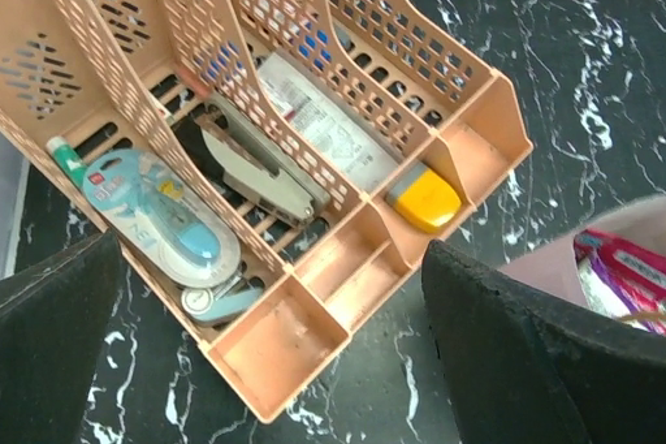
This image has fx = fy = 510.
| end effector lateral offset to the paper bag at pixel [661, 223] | Right: 214 millimeters. |
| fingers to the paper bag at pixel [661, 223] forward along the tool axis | 82 millimeters. |
